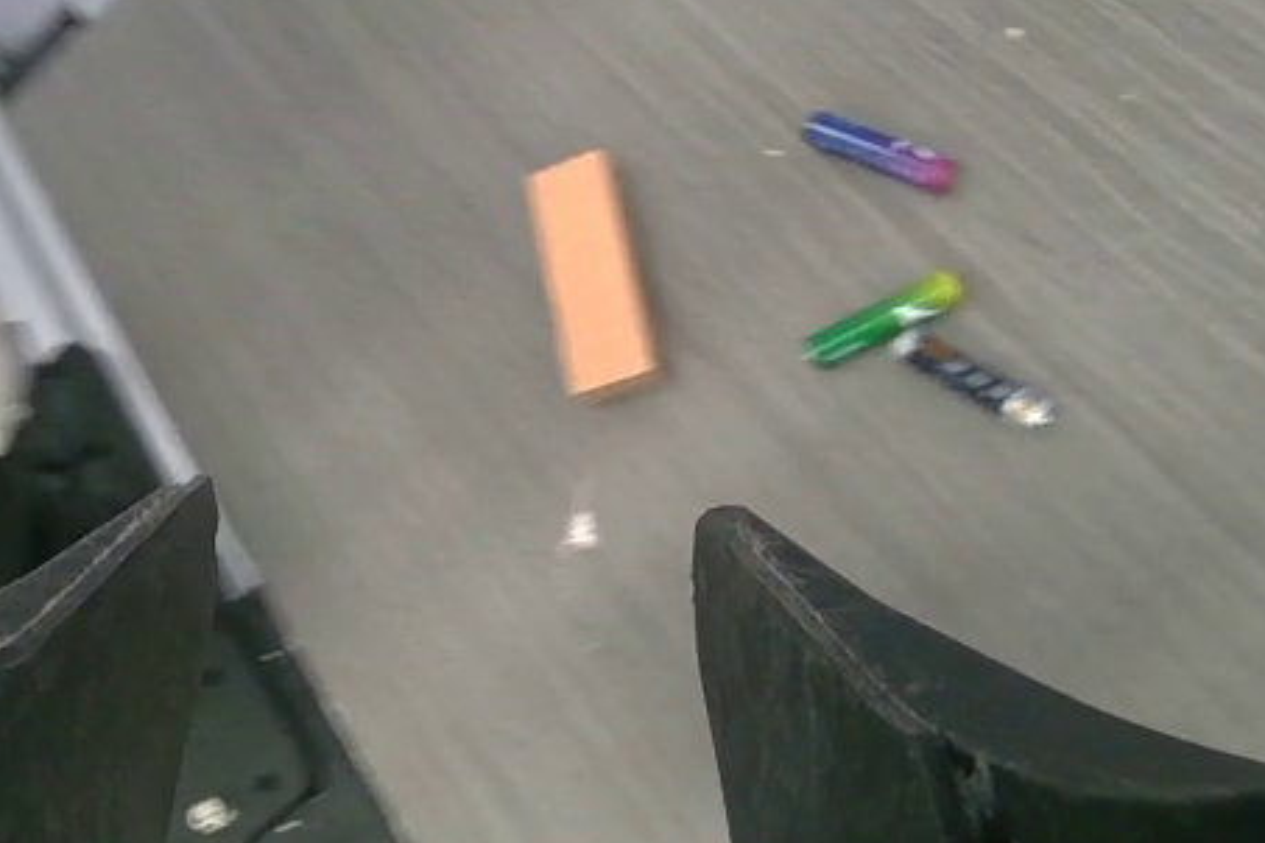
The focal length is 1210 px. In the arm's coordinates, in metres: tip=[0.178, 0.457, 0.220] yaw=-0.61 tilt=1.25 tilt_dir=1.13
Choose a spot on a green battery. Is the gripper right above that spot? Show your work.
Green battery: at (864, 330)
Going straight down, the gripper lands at: (802, 675)
Offset right in the picture: about 0.025 m
Offset up in the picture: about 0.091 m
Picture right, in the arm's axes = (cos(yaw), sin(yaw)) = (cos(-0.61), sin(-0.61)) = (0.820, -0.573)
Picture up, in the arm's axes = (-sin(yaw), cos(yaw)) = (0.573, 0.820)
Move = offset right * picture right + offset up * picture up = 0.025 * (0.820, -0.573) + 0.091 * (0.573, 0.820) = (0.073, 0.060) m
Goal = tip + move = (0.178, 0.457) + (0.073, 0.060) = (0.251, 0.517) m
Distance to move = sqrt(0.073^2 + 0.060^2) = 0.094 m
Lined up (within 0.02 m)? 0.094 >= 0.02, so no
